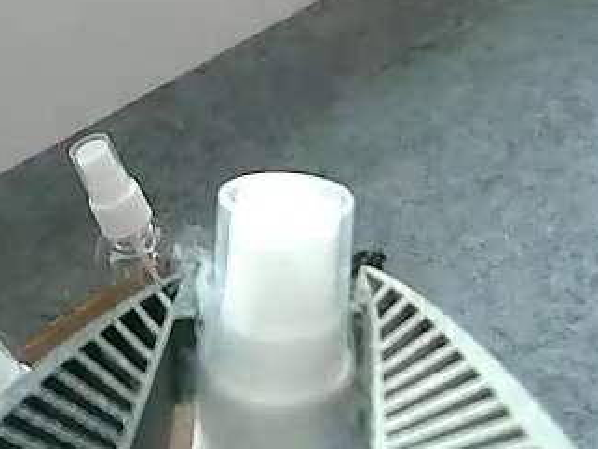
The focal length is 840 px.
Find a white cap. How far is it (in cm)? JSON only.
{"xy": [120, 207], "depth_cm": 34.5}
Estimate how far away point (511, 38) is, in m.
0.59
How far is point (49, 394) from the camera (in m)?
0.10
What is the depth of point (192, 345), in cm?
12.7
